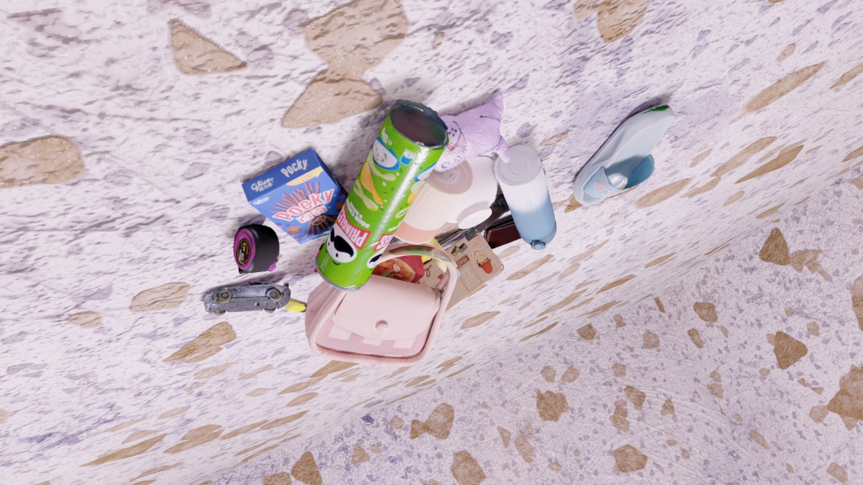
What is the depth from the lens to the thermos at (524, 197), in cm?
91.3
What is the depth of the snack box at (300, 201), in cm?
70.3
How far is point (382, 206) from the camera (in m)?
0.651
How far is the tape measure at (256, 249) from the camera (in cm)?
72.5
